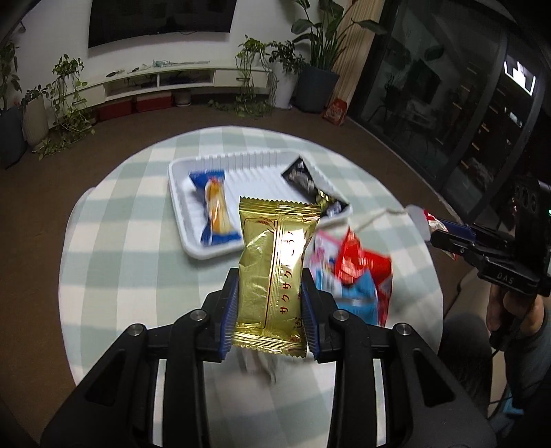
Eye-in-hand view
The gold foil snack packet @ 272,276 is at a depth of 10.7 cm.
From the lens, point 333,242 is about 30.1 cm away.
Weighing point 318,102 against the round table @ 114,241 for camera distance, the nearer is the round table @ 114,241.
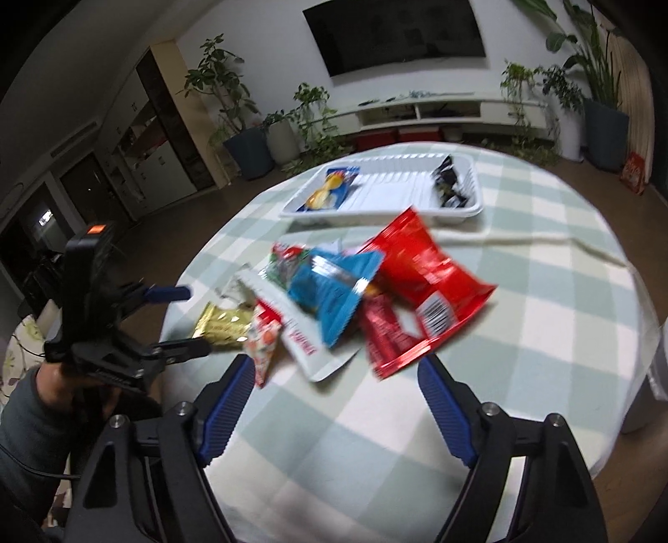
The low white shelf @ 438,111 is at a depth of 152.4 cm.
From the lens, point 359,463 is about 13.7 cm away.
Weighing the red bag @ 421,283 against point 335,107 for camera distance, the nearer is the red bag @ 421,283.
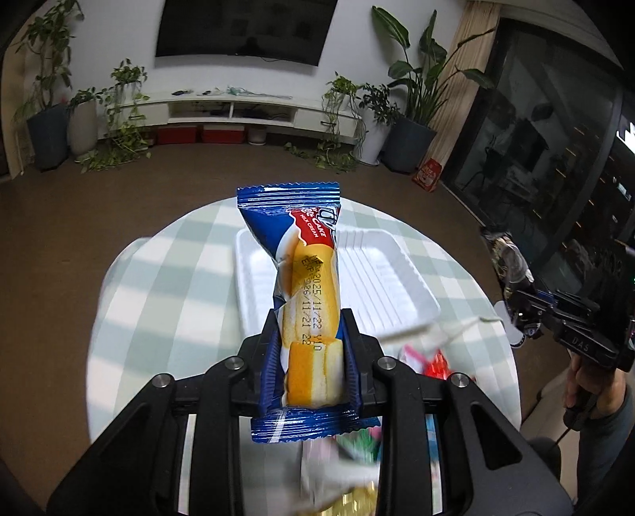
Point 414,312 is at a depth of 36.5 cm.
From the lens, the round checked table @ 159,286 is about 29.6 cm away.
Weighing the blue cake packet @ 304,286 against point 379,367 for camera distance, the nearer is point 379,367.
